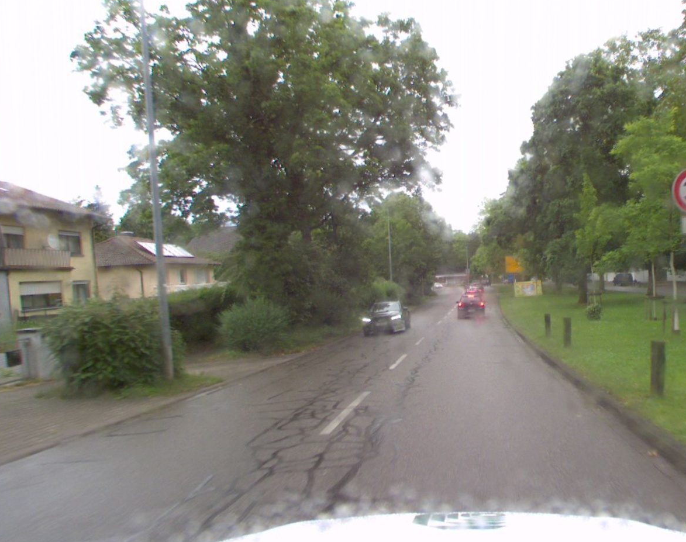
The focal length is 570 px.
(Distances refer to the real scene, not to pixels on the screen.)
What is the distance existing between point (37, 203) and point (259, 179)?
19.7 m

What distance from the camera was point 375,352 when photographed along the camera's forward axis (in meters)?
16.2

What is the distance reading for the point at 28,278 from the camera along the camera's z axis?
102ft

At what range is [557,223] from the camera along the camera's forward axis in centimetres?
3597

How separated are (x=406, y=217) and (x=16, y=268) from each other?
139 feet

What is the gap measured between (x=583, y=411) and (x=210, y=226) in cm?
2149

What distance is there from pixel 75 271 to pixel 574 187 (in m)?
31.3

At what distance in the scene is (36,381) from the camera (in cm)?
1403

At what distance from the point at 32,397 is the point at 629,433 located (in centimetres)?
1033

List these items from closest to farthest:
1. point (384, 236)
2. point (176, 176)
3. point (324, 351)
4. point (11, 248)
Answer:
point (176, 176)
point (324, 351)
point (11, 248)
point (384, 236)

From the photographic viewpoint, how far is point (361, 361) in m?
14.4

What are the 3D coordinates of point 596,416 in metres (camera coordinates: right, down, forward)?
(3.11, 1.75, 6.39)

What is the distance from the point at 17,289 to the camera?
30.3m

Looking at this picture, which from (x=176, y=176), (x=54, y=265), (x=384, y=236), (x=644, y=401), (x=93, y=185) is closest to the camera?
(x=644, y=401)

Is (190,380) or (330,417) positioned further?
(190,380)

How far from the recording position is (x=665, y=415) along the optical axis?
544 centimetres

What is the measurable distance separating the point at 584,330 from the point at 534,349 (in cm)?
398

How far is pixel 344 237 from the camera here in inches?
1280

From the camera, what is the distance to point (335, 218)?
32681 millimetres

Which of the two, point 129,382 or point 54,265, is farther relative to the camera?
point 54,265

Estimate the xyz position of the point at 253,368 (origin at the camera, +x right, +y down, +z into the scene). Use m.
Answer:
(-2.05, 2.41, 14.59)

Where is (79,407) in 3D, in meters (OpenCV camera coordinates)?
(-4.20, 2.26, 10.30)

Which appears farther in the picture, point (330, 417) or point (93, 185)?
point (93, 185)
